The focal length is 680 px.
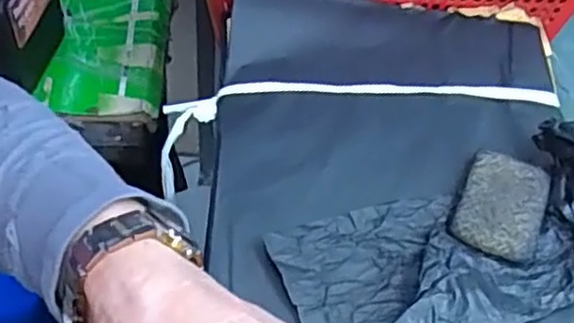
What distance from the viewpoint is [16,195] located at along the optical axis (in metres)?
0.235

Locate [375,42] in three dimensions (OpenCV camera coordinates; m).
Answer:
(0.067, -0.089, 0.506)

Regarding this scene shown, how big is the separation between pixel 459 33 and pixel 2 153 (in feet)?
1.225

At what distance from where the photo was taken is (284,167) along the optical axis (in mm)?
432

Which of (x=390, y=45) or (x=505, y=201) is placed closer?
(x=505, y=201)

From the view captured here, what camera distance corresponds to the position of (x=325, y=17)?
0.511 meters

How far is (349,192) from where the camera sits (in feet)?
1.381

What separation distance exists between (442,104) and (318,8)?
12.0 cm

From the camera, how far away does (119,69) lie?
72.2 centimetres

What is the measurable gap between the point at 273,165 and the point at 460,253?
4.98 inches

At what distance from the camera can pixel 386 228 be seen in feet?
1.348

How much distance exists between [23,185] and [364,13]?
342 mm

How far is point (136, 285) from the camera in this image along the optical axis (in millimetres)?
193

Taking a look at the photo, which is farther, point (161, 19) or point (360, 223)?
point (161, 19)

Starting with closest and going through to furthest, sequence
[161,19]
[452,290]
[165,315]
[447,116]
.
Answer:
1. [165,315]
2. [452,290]
3. [447,116]
4. [161,19]

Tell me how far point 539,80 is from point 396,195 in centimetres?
17.2

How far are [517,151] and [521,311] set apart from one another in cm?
12.3

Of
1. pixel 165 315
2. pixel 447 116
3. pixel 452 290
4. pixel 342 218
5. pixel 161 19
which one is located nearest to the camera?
pixel 165 315

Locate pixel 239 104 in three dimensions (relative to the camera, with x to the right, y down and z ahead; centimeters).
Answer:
(-3.2, -3.9, 46.4)

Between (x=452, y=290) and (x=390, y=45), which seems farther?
(x=390, y=45)

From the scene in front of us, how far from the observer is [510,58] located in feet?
1.669

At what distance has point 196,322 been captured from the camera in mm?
186

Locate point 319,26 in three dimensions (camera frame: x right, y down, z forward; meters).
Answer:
(0.025, -0.101, 0.507)
